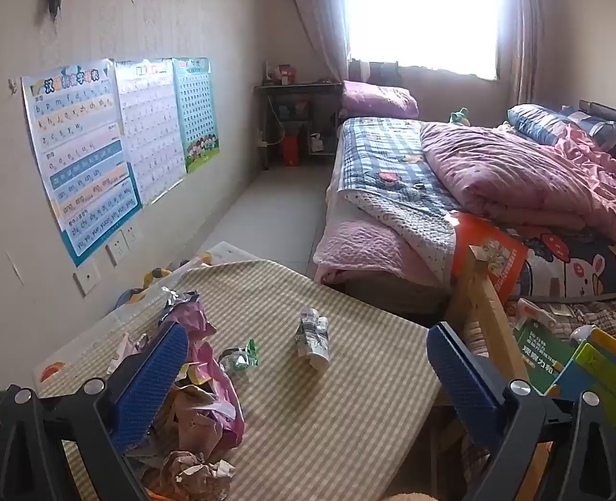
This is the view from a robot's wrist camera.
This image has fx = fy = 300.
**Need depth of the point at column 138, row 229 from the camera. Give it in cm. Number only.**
100.2

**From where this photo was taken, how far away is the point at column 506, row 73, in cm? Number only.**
203.0

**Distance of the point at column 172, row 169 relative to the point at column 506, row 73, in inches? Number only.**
119.8

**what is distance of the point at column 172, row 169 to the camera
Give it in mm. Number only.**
1193

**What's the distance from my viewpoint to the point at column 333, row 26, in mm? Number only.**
1969

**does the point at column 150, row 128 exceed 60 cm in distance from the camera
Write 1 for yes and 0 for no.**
1

